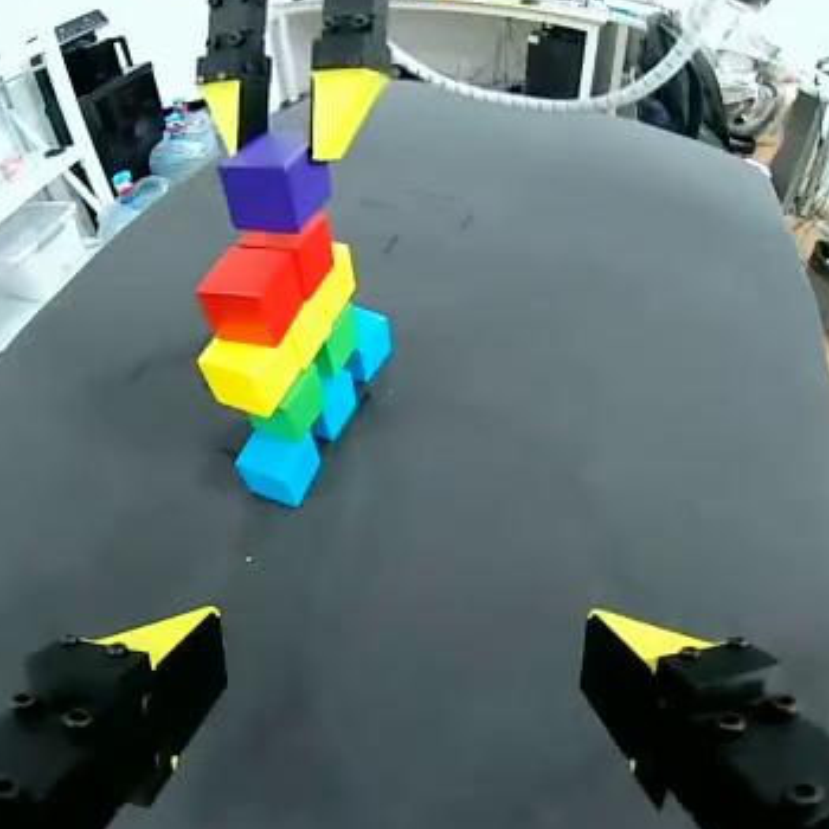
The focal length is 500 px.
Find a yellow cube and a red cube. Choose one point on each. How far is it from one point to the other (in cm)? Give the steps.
Yellow cube: pixel (249, 377), depth: about 19.6 cm
Red cube: pixel (249, 292), depth: about 18.0 cm
Offset across the image: about 3.1 cm
Depth offset = 19.6 - 18.0 = 1.6 cm
Straight-line distance = sqrt(offset across the image^2 + depth offset^2) = sqrt(3.1^2 + 1.6^2) = 3.5 cm
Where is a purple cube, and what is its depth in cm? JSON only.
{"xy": [275, 185], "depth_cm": 16.0}
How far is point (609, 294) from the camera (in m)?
0.344
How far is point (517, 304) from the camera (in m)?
0.339
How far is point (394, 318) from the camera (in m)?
0.334
